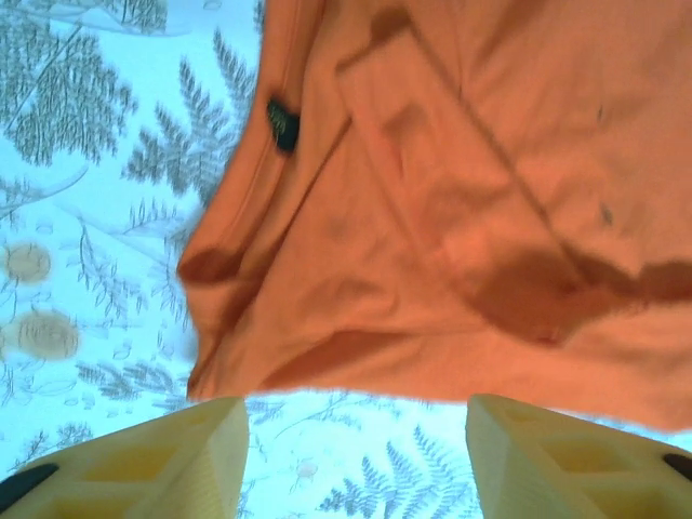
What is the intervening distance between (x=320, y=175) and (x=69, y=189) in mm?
109

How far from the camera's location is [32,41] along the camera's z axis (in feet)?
0.52

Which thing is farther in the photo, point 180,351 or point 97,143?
point 180,351

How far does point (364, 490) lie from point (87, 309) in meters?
0.20

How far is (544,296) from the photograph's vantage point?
8.26 inches

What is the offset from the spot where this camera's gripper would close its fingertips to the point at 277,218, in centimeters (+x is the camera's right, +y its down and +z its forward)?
(-3.3, -5.2, 8.8)

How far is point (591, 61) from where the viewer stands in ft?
0.59

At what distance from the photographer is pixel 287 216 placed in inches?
7.12

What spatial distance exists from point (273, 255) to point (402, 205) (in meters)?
0.06

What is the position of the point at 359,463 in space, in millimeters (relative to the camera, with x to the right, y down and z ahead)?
(6, 125, 258)

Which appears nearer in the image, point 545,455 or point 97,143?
point 545,455

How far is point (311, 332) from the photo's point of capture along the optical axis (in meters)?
0.20

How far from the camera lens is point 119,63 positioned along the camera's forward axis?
0.16 m

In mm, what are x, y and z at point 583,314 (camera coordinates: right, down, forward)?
(118, 27, 211)

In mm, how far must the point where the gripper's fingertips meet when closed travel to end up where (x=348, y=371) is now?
117

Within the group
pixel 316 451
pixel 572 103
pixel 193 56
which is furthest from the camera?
pixel 316 451

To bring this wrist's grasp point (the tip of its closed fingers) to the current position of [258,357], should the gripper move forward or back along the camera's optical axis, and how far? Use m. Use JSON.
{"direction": "forward", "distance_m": 0.104}

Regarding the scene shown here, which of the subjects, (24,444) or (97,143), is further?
(24,444)

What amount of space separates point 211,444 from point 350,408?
0.18 meters

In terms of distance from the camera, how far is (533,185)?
0.20m

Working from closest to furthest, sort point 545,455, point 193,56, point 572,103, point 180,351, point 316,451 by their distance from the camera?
1. point 545,455
2. point 193,56
3. point 572,103
4. point 180,351
5. point 316,451

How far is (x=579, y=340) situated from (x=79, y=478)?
9.19 inches

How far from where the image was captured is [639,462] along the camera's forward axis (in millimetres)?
62

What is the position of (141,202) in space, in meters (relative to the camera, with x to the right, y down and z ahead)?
(-0.092, -0.025, 0.185)

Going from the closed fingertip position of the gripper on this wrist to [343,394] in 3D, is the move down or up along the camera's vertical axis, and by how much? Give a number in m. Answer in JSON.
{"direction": "down", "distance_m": 0.041}

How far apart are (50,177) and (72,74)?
0.147ft

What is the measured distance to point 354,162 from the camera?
7.07 inches
